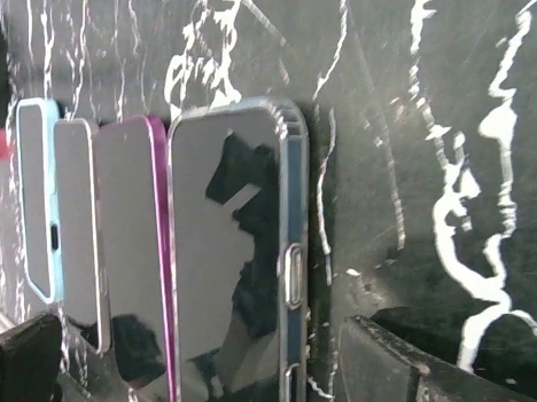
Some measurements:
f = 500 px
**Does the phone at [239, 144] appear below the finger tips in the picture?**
no

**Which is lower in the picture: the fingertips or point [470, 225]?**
the fingertips

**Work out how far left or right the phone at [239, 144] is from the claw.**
1.4 cm to the right

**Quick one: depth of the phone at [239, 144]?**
17.1 cm

